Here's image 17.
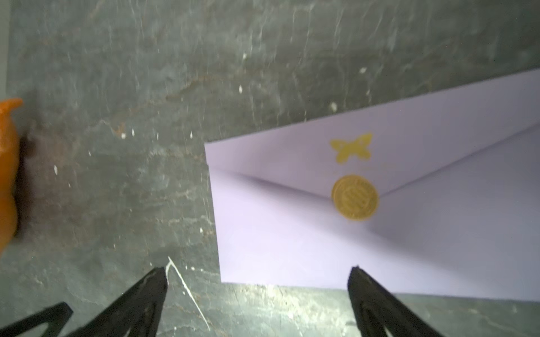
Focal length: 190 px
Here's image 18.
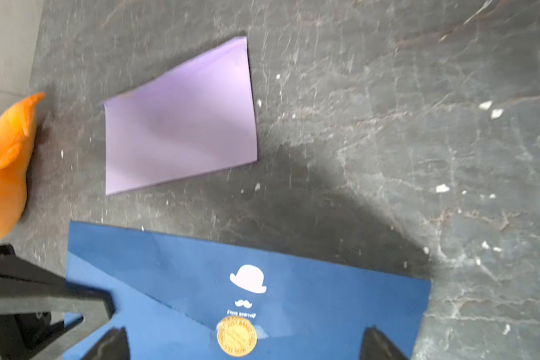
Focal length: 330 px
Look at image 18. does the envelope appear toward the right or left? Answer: Left.
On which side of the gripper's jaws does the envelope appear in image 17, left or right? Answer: Right.
